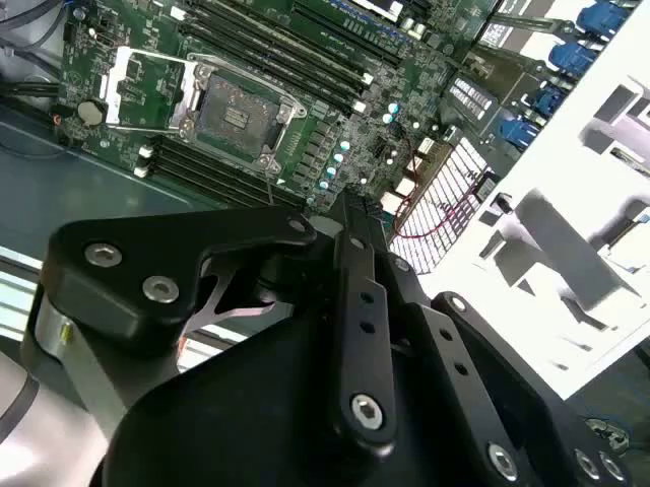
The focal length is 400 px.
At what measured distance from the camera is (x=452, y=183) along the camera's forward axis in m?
0.286

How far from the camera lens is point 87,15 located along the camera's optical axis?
11.95 inches

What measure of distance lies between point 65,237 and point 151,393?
0.034 meters

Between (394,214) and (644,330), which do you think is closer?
(394,214)

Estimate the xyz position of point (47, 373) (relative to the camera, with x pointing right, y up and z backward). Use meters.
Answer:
(-0.055, -0.026, -0.079)

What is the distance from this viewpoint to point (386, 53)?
307 millimetres

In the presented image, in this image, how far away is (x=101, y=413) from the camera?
6.7 centimetres

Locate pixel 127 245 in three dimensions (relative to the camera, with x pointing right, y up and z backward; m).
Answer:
(-0.038, -0.001, -0.079)

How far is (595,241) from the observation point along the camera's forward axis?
1.321 feet

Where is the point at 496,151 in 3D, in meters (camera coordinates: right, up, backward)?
(0.105, 0.055, -0.245)

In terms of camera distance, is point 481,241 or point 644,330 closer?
point 481,241

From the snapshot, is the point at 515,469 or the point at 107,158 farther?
the point at 107,158

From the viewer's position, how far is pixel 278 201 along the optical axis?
379mm

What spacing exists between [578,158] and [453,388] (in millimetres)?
367

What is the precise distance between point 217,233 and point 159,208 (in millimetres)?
284

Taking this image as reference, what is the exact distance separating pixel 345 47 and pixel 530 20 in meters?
0.128

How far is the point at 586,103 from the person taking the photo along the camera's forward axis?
0.590ft

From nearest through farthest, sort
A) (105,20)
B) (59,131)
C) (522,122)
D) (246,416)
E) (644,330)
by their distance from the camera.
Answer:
(246,416), (522,122), (105,20), (59,131), (644,330)

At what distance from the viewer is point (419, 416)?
77 mm

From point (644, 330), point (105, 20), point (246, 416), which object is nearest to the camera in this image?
point (246, 416)

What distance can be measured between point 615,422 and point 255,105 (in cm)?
232.0

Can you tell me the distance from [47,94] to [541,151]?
385 mm

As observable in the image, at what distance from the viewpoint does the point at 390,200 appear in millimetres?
342
